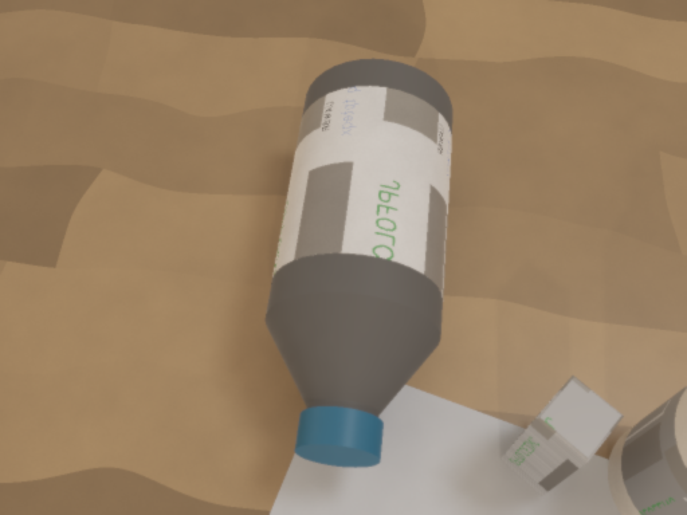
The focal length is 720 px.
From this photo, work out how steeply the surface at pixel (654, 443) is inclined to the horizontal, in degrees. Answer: around 90 degrees
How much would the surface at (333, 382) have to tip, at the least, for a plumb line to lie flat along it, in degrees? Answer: around 54 degrees
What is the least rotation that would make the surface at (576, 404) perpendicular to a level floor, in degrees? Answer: around 90 degrees
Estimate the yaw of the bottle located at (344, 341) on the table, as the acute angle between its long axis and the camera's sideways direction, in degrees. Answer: around 83 degrees
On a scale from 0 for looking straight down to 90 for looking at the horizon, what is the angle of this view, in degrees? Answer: around 29 degrees
